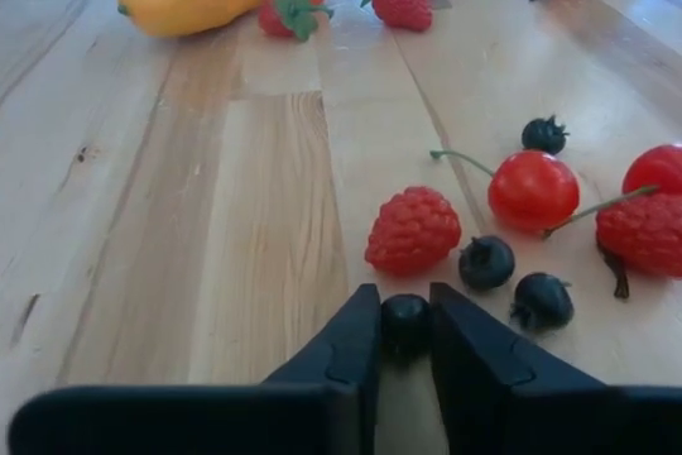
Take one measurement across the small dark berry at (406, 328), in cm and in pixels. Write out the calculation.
Actual size ~ 1.8 cm
Edge pixels: (406, 295), (406, 367)
Size in pixels = 367 - 295 = 72 px
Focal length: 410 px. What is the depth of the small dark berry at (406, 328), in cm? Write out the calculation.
Depth = focal length * actual size / size in pixels = 410 * 1.8 / 72 = 10.2 cm
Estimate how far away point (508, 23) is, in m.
0.231
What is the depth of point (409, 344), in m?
0.101
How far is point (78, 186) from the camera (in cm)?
15.4
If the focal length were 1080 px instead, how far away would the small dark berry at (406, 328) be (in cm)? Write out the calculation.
Depth = focal length * actual size / size in pixels = 1080 * 1.8 / 72 = 27.0 cm
